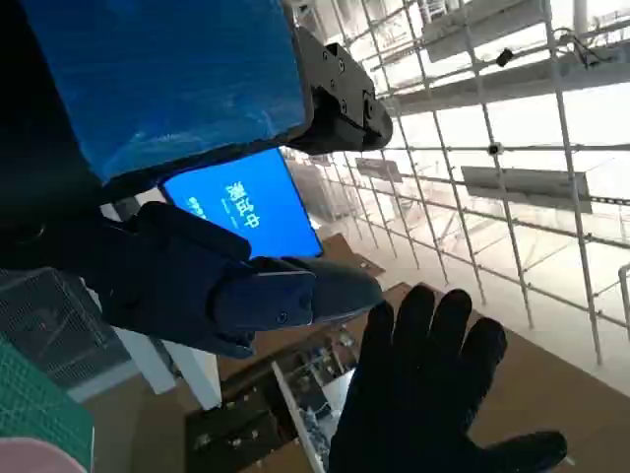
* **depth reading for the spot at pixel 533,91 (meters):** 2.4
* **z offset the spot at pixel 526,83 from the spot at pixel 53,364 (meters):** 1.3
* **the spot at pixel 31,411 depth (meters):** 0.4
